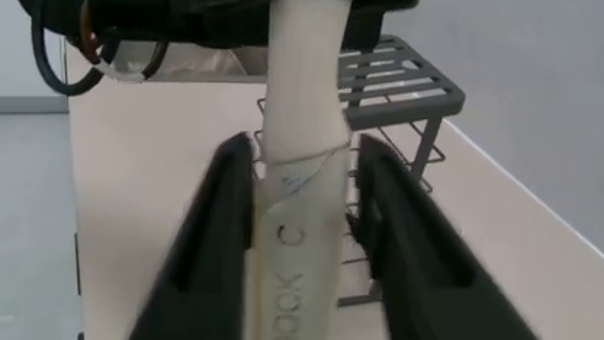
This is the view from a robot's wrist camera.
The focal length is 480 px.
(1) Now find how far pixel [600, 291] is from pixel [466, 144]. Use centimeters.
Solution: around 23.5 centimetres
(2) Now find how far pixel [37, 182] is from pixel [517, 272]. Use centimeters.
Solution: around 140.1 centimetres
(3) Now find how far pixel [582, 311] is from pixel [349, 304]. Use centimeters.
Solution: around 21.4 centimetres
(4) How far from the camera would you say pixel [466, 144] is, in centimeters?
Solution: around 63.1 centimetres
